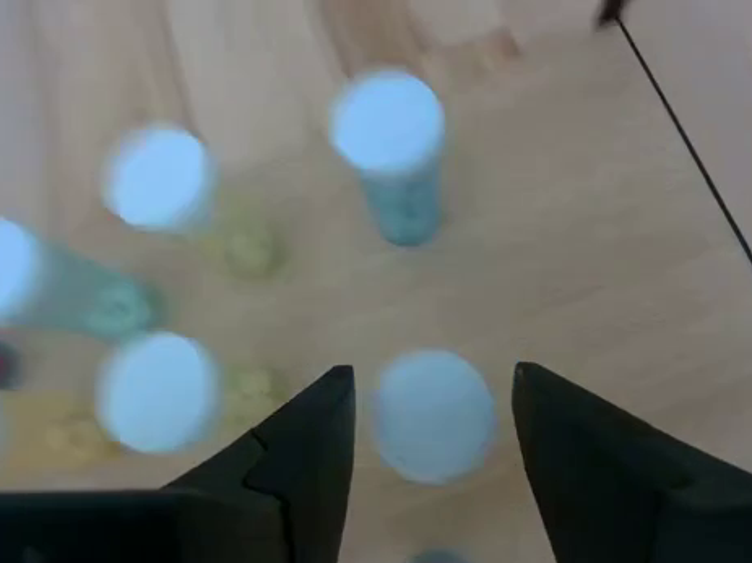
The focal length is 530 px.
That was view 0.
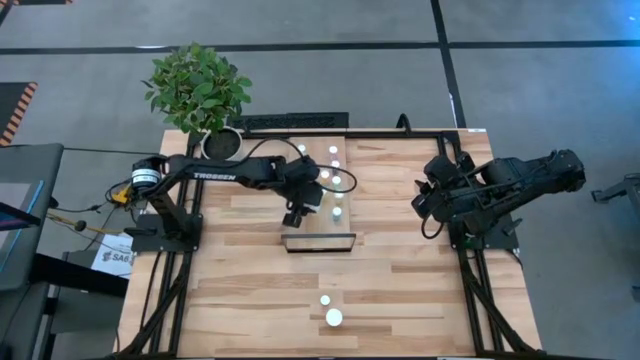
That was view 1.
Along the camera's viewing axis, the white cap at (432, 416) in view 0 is 10.5 cm out.
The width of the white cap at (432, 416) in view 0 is 2.4 cm.
